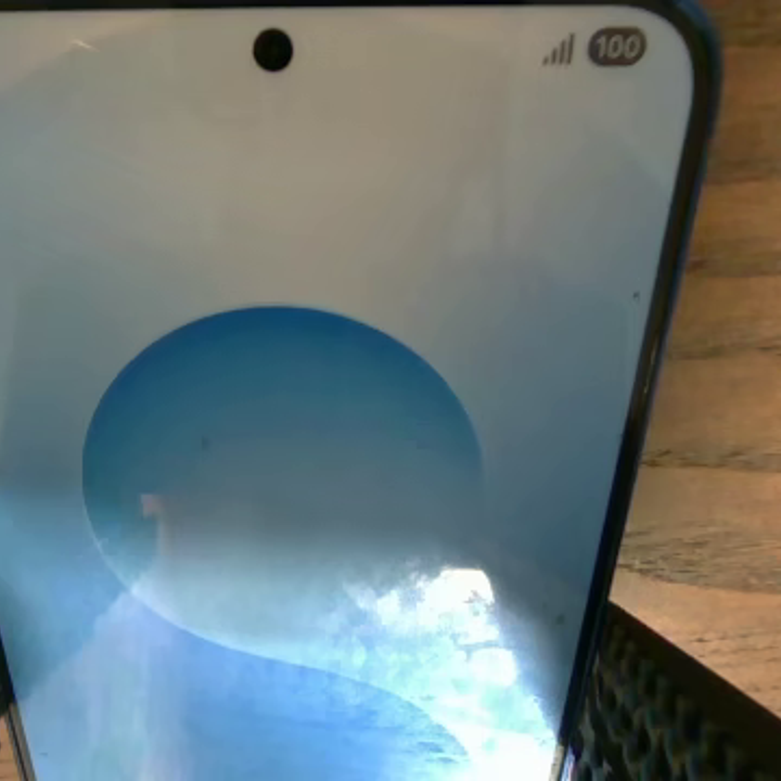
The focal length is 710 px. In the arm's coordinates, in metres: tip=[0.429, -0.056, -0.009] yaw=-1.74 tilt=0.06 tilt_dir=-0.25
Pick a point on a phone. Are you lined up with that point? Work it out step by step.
Phone: at (287, 228)
Spot straight below the gripper: (289, 640)
Error right in the picture: about -0.001 m
Error up in the picture: about 0.057 m
Picture right, in the arm's axes = (cos(yaw), sin(yaw)) = (cos(-1.74), sin(-1.74)) = (-0.168, -0.986)
Picture up, in the arm's axes = (-sin(yaw), cos(yaw)) = (0.986, -0.168)
Move = error right * picture right + error up * picture up = -0.001 * (-0.168, -0.986) + 0.057 * (0.986, -0.168) = (0.056, -0.009) m
New position = tip + move = (0.429, -0.056) + (0.056, -0.009) = (0.485, -0.065) m
Length of the move = sqrt(0.056^2 + (-0.009)^2) = 0.057 m
Lined up (within 0.02 m)? 0.057 >= 0.02, so no
